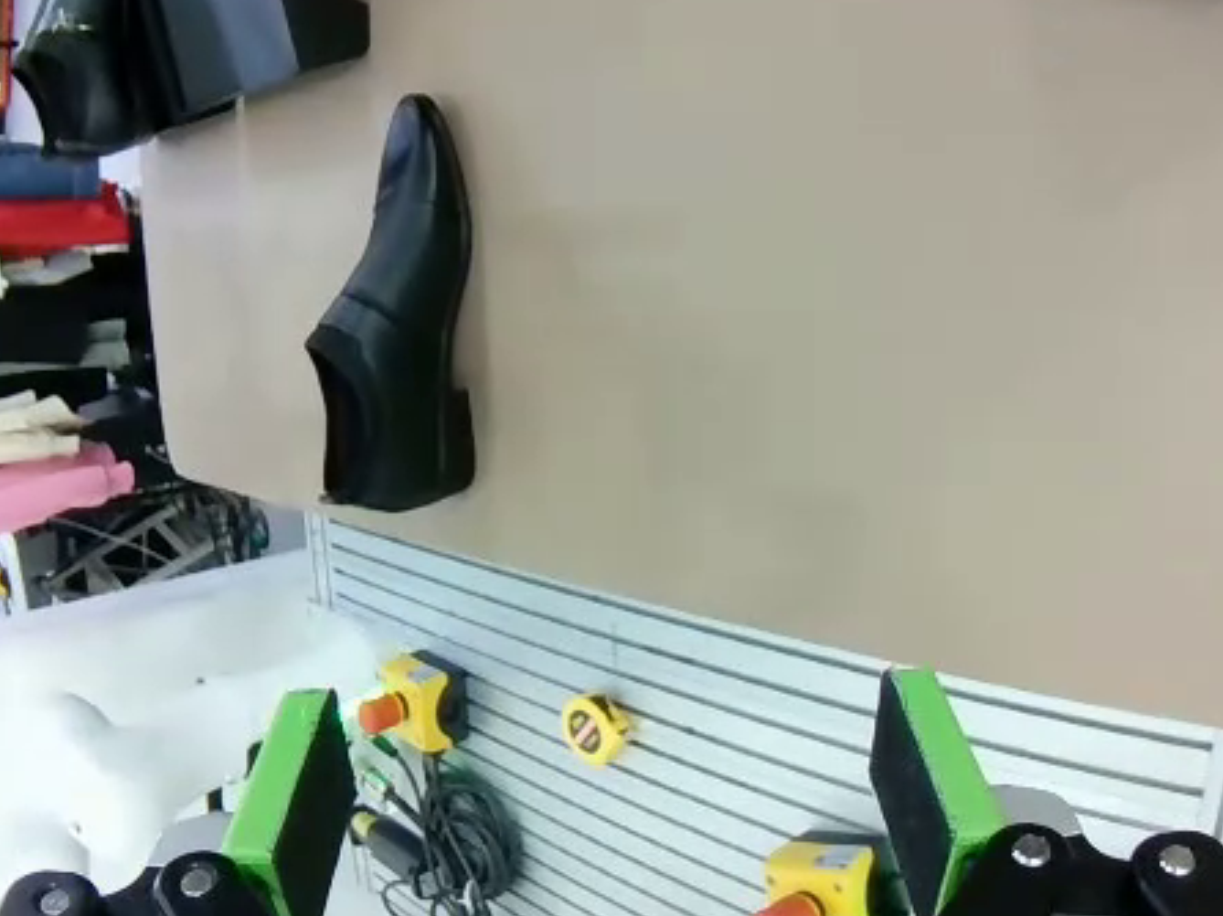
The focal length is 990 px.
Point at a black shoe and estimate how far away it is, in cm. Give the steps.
Position in the image: (385, 335)
Opposite edges: (387, 135), (392, 511)
Apparent span = sqrt((392 - 387)^2 + (511 - 135)^2) = 376 px
Real span: about 25.0 cm
Depth = focal length * real span / apparent span = 990 * 25.0 / 376 = 65.8 cm
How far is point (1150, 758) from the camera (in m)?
0.492
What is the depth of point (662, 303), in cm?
53.2
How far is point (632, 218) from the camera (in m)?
0.537
